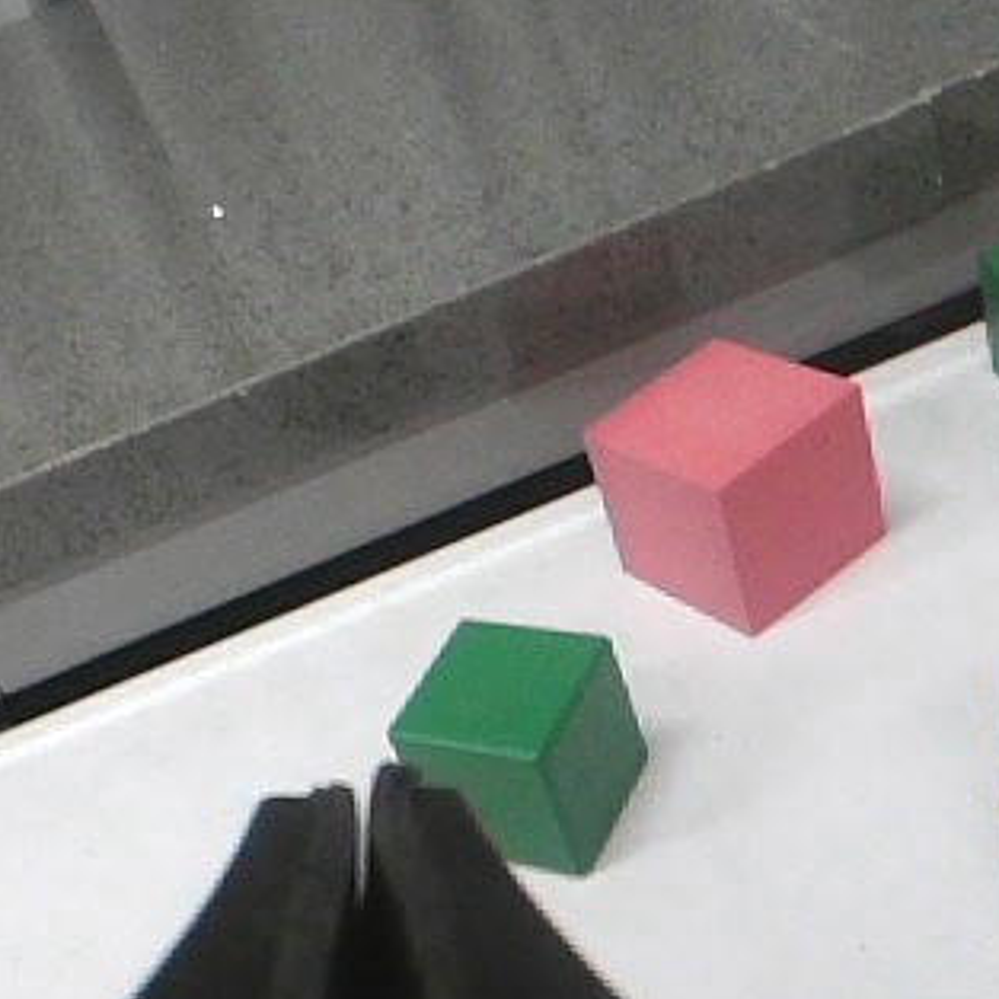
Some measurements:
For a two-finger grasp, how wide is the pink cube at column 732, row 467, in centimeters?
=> 9.3 cm.
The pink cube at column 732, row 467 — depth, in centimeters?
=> 45.8 cm.
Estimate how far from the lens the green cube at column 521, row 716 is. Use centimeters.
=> 42.1 cm.
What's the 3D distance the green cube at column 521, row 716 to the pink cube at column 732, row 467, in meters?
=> 0.101 m.
